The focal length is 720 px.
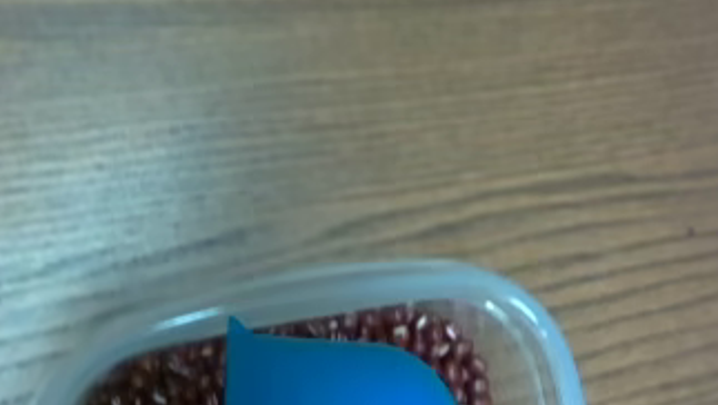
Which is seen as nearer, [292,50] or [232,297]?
[232,297]

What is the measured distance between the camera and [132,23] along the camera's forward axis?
26.4 cm

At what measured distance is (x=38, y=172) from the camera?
244 millimetres

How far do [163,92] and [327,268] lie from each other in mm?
90

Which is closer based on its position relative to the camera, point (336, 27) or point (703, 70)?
point (336, 27)

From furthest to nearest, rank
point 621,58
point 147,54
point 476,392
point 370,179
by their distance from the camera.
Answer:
point 621,58
point 370,179
point 147,54
point 476,392

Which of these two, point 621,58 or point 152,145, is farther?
point 621,58

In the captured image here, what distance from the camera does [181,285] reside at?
255 mm

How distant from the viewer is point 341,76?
0.289 metres

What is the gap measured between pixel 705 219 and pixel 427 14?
0.491ft

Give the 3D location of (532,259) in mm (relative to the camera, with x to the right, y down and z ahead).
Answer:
(68, 23, 304)

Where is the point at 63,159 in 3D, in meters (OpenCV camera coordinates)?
(-0.106, -0.016, 0.248)

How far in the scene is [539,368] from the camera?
22.3 cm

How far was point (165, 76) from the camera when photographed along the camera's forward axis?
265mm

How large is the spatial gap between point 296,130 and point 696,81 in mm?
185

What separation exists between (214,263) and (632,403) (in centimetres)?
18.0

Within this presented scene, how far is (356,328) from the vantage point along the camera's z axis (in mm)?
239

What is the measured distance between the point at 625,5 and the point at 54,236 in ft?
0.856

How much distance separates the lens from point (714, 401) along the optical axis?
322mm

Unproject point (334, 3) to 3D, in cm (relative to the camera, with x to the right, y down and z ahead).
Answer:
(-1.1, -7.9, 29.3)

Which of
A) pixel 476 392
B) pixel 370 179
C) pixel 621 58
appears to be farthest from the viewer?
pixel 621 58

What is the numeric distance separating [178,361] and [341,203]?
0.314ft

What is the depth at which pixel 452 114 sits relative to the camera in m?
0.302
